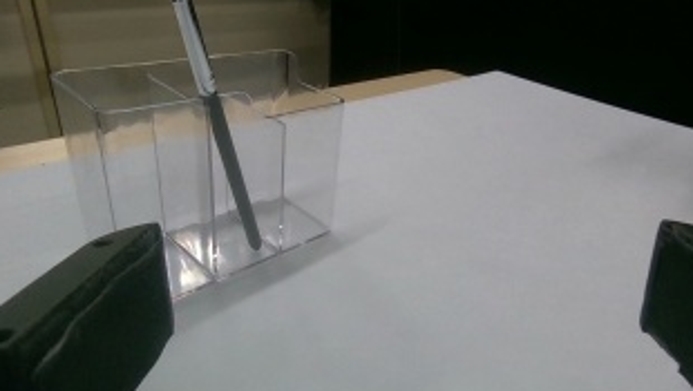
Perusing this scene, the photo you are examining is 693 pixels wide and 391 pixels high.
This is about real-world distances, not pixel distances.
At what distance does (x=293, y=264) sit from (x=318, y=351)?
66 millimetres

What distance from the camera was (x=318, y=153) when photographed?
268mm

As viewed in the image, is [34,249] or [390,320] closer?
[390,320]

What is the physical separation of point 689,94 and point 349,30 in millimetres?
970

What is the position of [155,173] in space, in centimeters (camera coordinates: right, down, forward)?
(-8.1, -0.9, 20.9)

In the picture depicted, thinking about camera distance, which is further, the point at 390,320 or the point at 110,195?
the point at 390,320

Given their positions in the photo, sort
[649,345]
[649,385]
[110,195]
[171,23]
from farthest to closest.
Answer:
[171,23] > [649,345] > [649,385] > [110,195]

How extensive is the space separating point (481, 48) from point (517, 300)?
1.388 meters

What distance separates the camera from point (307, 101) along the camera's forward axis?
290 mm

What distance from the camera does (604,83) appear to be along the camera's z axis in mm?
1224

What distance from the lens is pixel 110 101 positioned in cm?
23.6

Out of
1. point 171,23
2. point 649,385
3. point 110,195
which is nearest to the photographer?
point 110,195

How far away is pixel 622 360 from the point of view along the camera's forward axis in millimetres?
236

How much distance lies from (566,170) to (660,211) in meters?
0.081

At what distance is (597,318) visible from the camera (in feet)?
0.858

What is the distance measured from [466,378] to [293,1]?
1885 millimetres

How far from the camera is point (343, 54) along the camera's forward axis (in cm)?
161.3

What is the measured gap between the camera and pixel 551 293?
0.277 m

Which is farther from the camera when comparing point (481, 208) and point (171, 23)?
point (171, 23)

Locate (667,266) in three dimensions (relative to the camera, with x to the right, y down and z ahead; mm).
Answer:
(56, 12, 82)

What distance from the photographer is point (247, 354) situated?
0.219 m

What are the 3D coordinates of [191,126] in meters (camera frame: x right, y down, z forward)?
(-0.066, -0.029, 0.207)

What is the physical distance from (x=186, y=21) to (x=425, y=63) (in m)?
1.602
